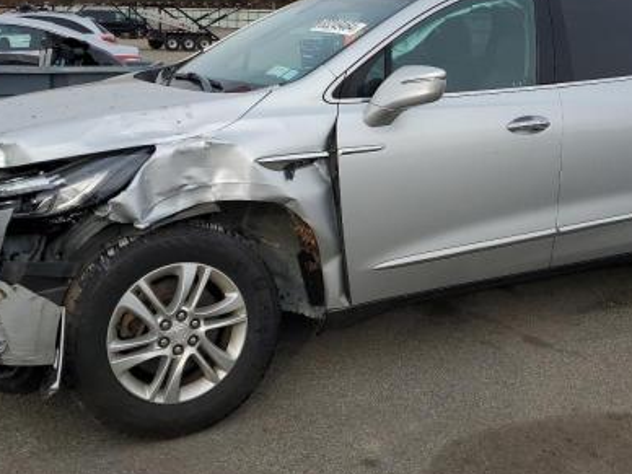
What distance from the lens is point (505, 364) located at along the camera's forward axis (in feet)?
12.6

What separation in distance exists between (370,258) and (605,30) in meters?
1.66

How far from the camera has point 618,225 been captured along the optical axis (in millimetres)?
3954

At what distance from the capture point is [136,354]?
306cm

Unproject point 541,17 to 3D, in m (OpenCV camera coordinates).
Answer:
(1.04, -1.02, 3.79)

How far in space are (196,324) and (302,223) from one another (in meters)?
0.55

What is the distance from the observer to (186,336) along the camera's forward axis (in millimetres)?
3130

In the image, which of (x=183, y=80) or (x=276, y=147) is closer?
(x=276, y=147)

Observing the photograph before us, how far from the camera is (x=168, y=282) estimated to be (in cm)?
310

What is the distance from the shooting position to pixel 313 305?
11.3ft

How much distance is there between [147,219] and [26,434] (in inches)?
39.9

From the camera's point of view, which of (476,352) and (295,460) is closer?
(295,460)

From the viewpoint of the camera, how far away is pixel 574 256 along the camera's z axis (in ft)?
12.8

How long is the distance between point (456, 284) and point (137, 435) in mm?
1450

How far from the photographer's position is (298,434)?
330 centimetres

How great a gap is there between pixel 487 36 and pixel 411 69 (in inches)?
25.9

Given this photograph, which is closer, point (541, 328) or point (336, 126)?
point (336, 126)

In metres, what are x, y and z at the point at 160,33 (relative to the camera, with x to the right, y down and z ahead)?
(-6.58, -8.63, 35.66)

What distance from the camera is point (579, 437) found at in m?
3.22

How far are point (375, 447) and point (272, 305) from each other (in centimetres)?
65

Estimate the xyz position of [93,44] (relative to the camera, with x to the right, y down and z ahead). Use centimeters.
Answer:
(-275, -239, 1050)
